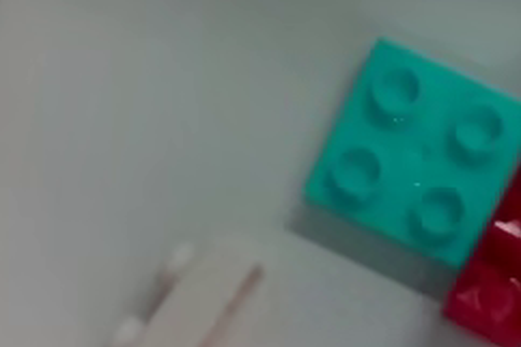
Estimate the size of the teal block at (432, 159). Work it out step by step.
Actual size ≈ 3.1 cm
Edges: (339, 116), (499, 191)
Size in the image = √((499 − 339)² + (191 − 116)²) = 177 px
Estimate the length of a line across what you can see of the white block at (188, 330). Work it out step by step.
Actual size ≈ 1.1 cm
Edges: (158, 308), (210, 346)
Size in the image = √((210 − 158)² + (346 − 308)²) = 64 px
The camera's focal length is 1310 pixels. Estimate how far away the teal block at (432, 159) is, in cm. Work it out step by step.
Distance from the camera = focal length × actual size ÷ size in the image = 1310 × 3.1 ÷ 177 = 22.9 cm
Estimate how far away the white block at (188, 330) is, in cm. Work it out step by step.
Distance from the camera = focal length × actual size ÷ size in the image = 1310 × 1.1 ÷ 64 = 22.5 cm
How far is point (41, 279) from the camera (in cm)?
23.3
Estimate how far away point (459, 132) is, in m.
0.23
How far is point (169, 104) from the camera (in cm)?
23.9
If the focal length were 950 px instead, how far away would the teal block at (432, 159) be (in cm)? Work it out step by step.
Distance from the camera = focal length × actual size ÷ size in the image = 950 × 3.1 ÷ 177 = 16.6 cm
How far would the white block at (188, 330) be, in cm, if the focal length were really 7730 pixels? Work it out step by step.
Distance from the camera = focal length × actual size ÷ size in the image = 7730 × 1.1 ÷ 64 = 132.9 cm
